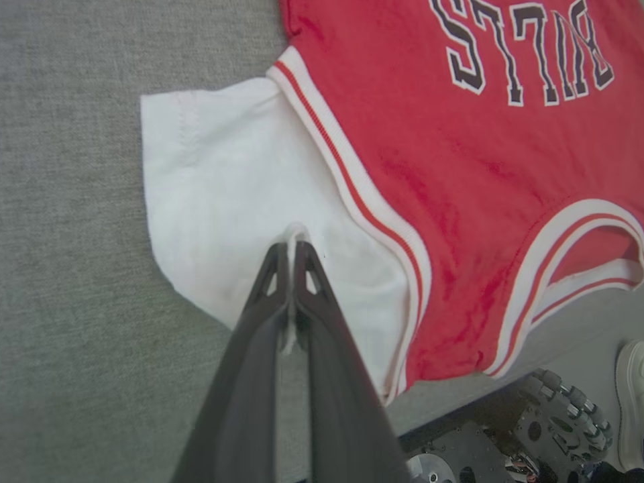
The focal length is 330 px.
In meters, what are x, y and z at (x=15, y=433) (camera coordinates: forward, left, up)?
(0.096, 0.103, -0.066)

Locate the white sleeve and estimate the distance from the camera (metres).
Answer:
(215, 168), 0.122 metres

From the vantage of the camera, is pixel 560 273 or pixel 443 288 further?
pixel 560 273

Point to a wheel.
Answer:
(563, 416)

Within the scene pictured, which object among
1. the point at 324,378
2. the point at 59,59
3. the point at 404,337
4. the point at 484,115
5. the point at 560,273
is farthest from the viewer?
the point at 560,273

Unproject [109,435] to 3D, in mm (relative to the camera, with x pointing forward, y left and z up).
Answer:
(110, 77, -71)

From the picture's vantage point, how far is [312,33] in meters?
0.140

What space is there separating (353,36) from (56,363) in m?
0.180

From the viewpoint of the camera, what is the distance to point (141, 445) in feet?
0.378

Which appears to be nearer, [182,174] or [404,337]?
[182,174]

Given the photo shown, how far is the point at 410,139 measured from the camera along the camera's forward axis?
0.159 m

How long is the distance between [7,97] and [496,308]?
23.1cm

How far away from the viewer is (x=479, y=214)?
176 mm

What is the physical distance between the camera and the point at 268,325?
0.073 meters

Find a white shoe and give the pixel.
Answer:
(640, 382)

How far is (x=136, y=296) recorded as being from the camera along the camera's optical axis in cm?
11.1

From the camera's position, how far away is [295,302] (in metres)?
0.081

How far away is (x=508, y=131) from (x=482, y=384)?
0.458ft

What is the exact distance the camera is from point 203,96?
4.61 inches

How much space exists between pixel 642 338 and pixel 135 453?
1048mm
